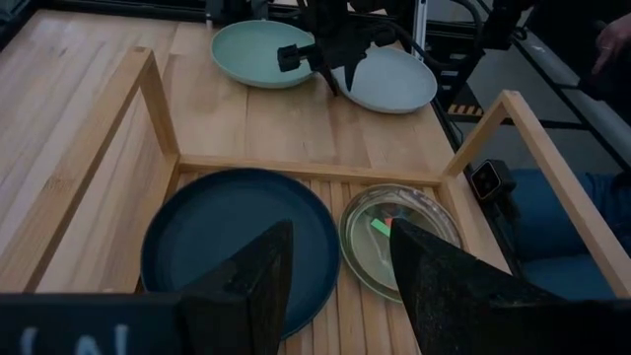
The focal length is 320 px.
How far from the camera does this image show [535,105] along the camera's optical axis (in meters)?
2.53

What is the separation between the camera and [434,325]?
0.251ft

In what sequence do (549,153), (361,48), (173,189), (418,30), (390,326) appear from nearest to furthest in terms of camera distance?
1. (549,153)
2. (390,326)
3. (173,189)
4. (361,48)
5. (418,30)

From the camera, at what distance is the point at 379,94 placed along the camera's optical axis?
0.58 m

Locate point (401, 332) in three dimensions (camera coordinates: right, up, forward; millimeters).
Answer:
(89, -162, 337)

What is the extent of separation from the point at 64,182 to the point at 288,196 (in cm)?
22.9

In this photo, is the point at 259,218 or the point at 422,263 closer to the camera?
the point at 422,263

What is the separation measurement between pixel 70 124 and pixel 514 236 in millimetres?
621

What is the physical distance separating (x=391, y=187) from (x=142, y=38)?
1.719 feet

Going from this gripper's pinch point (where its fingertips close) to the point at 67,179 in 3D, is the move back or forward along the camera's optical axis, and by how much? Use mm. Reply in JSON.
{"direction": "forward", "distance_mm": 90}

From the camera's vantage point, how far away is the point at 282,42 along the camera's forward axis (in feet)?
2.07

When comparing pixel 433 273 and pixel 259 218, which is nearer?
pixel 433 273

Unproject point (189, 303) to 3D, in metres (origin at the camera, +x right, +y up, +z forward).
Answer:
(-0.014, -0.014, 0.036)

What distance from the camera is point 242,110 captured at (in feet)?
1.66

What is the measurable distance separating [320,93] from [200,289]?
1.757 feet

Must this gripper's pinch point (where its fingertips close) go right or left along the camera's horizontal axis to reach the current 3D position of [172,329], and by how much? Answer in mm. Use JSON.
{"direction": "left", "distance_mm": 26}

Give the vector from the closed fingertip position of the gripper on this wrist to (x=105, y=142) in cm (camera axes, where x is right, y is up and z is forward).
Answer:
(-16.1, 4.6, 11.5)

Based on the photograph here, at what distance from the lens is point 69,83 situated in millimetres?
483

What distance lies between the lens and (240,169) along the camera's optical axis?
0.38 metres

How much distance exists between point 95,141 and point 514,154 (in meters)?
2.09

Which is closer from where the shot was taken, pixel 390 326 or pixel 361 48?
pixel 390 326

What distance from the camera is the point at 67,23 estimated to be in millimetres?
575

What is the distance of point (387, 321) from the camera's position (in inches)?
13.42

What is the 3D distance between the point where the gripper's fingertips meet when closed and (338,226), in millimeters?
283

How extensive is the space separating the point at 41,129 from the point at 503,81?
307.2 centimetres

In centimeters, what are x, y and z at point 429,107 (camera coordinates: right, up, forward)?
(20.8, 13.5, 59.4)

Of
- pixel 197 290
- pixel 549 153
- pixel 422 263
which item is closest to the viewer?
pixel 197 290
